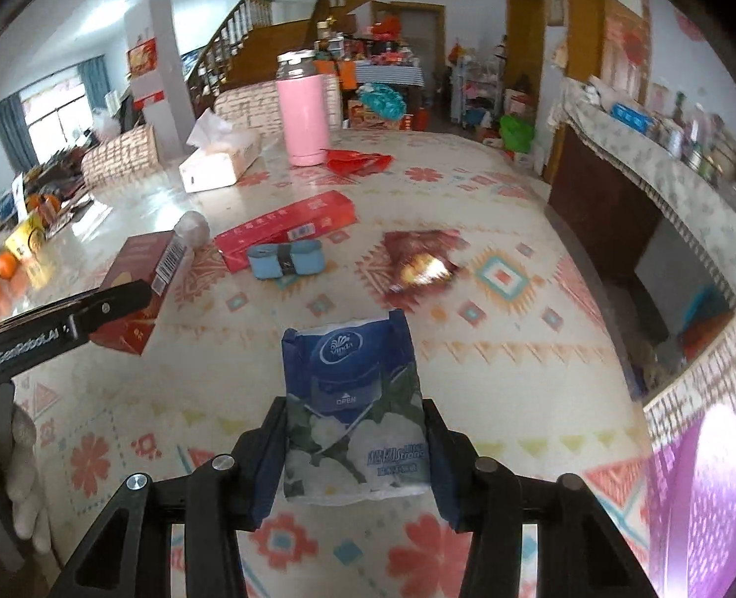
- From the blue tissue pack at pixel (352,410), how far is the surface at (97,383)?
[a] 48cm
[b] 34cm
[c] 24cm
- c
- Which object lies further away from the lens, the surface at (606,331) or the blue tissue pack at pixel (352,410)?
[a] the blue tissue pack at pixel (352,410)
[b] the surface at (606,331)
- b
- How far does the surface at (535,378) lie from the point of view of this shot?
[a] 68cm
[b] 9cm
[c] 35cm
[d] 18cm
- d
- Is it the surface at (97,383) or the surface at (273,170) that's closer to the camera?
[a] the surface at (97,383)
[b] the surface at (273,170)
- a
